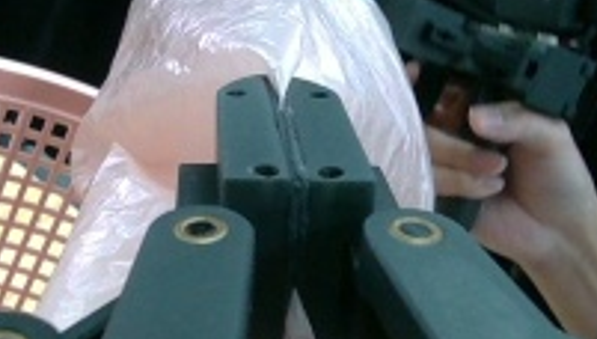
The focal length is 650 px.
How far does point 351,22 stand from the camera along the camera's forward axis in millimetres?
153

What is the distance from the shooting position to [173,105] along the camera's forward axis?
15.7cm

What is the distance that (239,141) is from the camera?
96 mm

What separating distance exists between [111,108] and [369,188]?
10.1 centimetres

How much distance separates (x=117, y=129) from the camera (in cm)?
16.5

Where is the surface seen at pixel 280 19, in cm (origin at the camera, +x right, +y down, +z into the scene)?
(-0.4, -3.4, 14.6)

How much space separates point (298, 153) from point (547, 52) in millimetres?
244

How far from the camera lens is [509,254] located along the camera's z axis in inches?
14.81

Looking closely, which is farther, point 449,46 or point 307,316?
point 449,46

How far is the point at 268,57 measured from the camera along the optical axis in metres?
0.136

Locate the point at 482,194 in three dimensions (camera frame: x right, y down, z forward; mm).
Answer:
(95, 13, 351)

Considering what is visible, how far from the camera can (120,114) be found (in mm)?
165

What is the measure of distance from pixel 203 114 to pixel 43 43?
1.578 m

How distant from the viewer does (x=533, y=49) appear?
30.1cm

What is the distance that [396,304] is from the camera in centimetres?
6.8

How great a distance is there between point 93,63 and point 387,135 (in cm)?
150.2

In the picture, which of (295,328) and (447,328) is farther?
(295,328)

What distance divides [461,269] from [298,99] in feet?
0.172

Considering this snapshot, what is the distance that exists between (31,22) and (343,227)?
166.2cm

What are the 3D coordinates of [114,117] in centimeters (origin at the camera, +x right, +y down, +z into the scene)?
(-4.9, -1.4, 16.6)

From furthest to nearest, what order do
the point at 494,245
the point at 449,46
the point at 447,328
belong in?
the point at 494,245 → the point at 449,46 → the point at 447,328

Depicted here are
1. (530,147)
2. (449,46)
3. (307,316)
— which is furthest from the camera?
(530,147)
